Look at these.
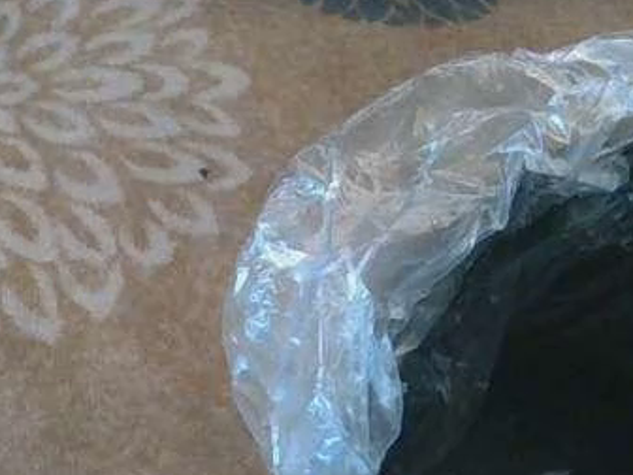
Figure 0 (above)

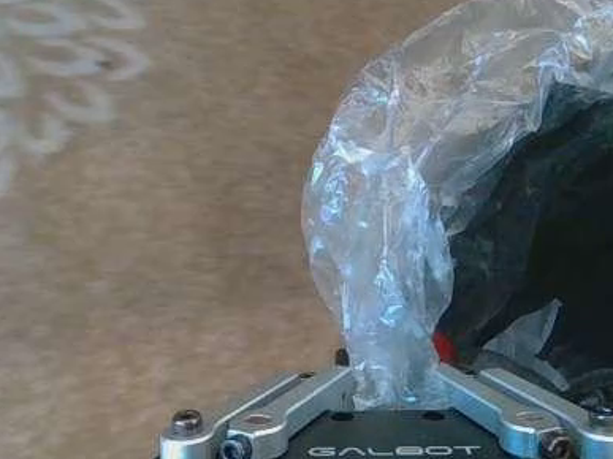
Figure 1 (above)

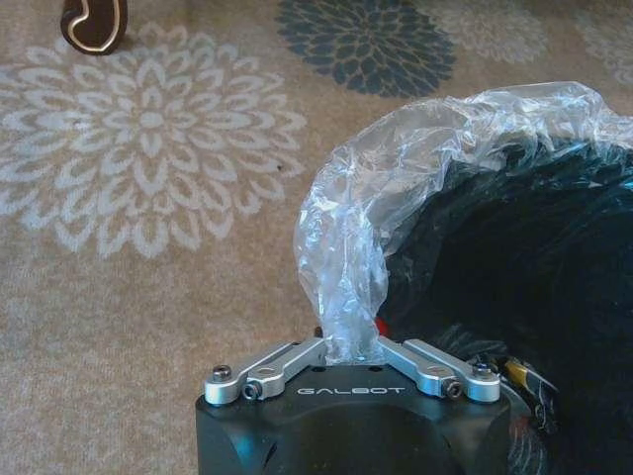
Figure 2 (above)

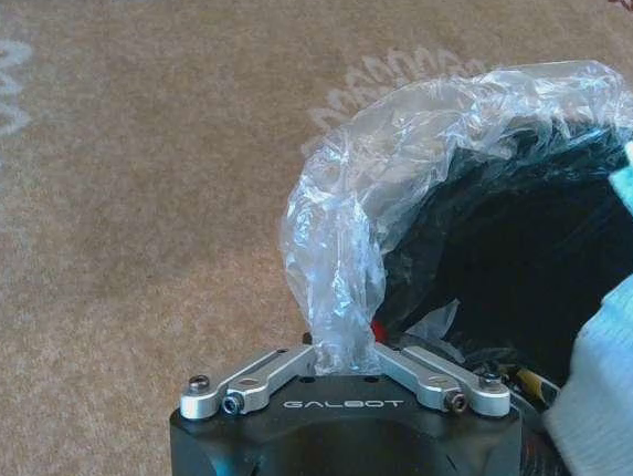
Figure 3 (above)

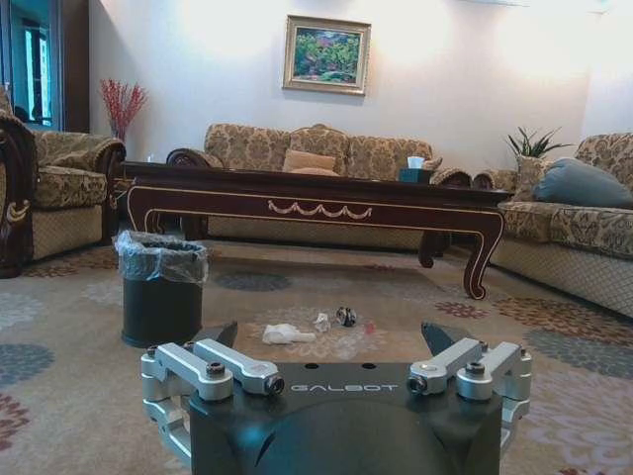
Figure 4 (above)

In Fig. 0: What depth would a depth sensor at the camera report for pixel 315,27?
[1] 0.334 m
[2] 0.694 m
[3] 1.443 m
[2]
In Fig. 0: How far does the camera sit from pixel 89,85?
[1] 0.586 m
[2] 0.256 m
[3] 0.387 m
[1]
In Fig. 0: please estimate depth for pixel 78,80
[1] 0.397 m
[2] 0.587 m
[2]
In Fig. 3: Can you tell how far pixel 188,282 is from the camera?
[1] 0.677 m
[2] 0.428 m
[2]
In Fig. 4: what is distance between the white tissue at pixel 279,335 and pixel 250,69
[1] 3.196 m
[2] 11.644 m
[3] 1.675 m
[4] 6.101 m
[1]
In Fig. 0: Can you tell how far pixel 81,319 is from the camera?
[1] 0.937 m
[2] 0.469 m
[2]
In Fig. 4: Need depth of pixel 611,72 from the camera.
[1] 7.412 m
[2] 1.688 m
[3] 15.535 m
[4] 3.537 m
[4]
